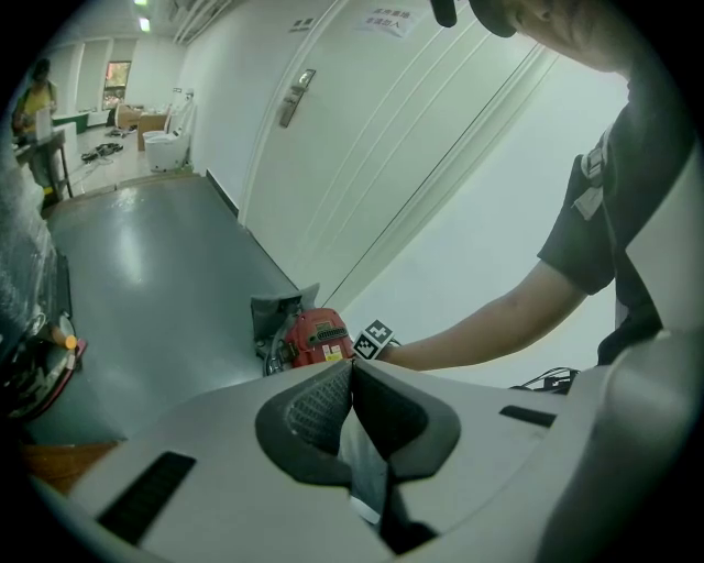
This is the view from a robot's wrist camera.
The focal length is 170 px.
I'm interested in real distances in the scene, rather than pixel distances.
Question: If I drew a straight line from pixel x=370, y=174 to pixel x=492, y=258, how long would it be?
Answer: 0.573 meters

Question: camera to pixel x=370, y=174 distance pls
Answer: 0.612 meters

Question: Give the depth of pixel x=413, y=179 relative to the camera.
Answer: 0.546 meters

